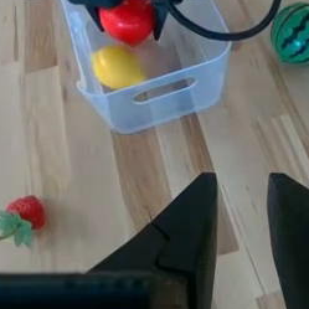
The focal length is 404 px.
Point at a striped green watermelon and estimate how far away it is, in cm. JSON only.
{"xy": [302, 33], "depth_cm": 39.6}
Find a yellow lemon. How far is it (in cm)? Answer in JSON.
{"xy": [118, 65], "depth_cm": 38.1}
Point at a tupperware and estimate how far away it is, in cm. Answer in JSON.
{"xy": [173, 94], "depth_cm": 36.4}
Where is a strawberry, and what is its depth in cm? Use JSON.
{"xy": [19, 216], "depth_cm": 33.3}
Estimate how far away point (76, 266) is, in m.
0.34
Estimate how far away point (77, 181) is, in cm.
37.8
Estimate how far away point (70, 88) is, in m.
0.43
